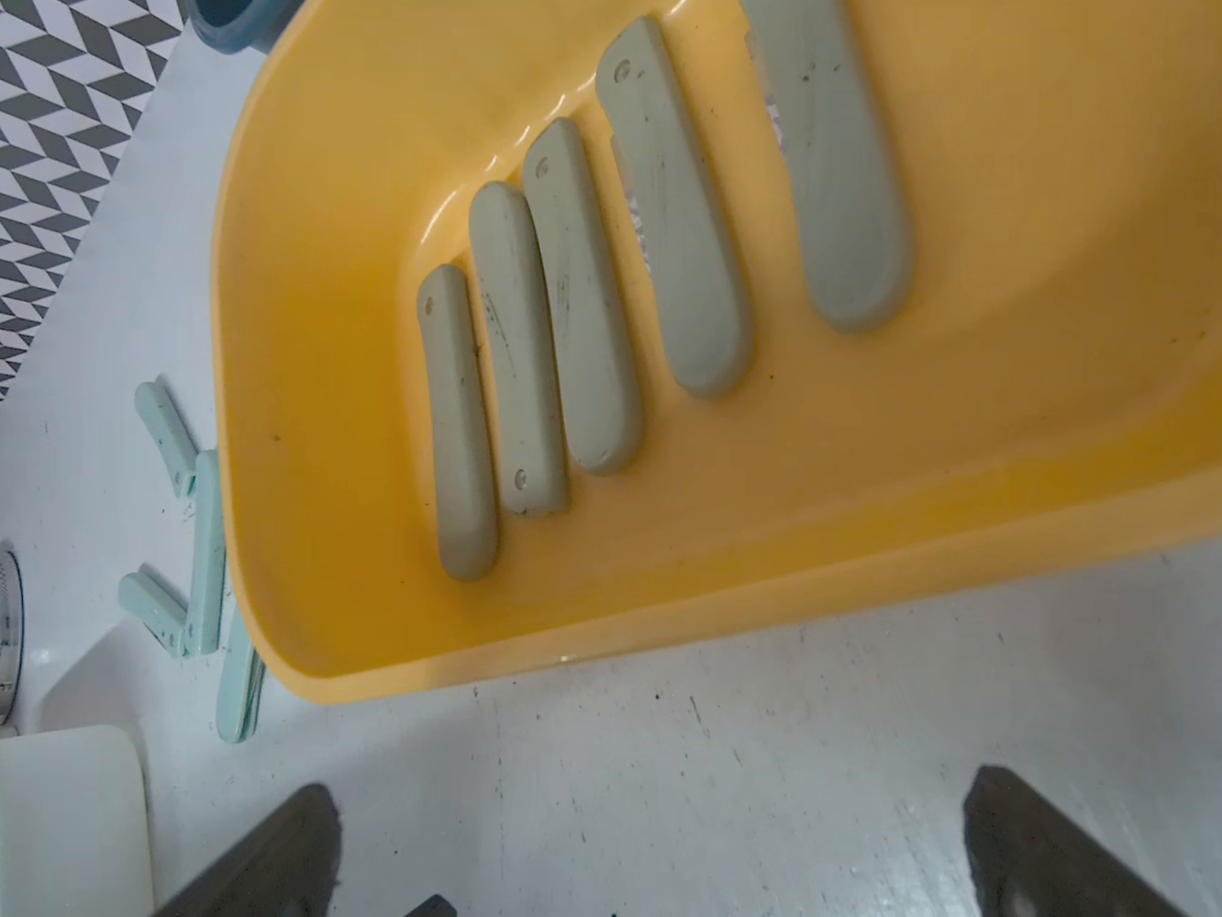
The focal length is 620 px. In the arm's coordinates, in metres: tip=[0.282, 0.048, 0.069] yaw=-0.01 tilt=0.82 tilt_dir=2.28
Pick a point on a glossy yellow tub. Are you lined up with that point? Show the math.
Glossy yellow tub: pixel (1159, 66)
Going straight down, the gripper lands at: (755, 723)
Offset right in the picture ≈ 0.077 m
Offset up in the picture ≈ 0.116 m
Picture right, in the arm's axes = (cos(yaw), sin(yaw)) = (cos(-0.01), sin(-0.01)) = (1.000, -0.010)
Picture up, in the arm's axes = (-sin(yaw), cos(yaw)) = (0.010, 1.000)
Move = offset right × picture right + offset up × picture up = 0.077 × (1.000, -0.010) + 0.116 × (0.010, 1.000) = (0.078, 0.115) m
Target = tip + move = (0.282, 0.048) + (0.078, 0.115) = (0.360, 0.163) m
Distance to move = √(0.078² + 0.115²) = 0.139 m
Lined up (within 0.02 m)? 0.139 ≥ 0.02, so no
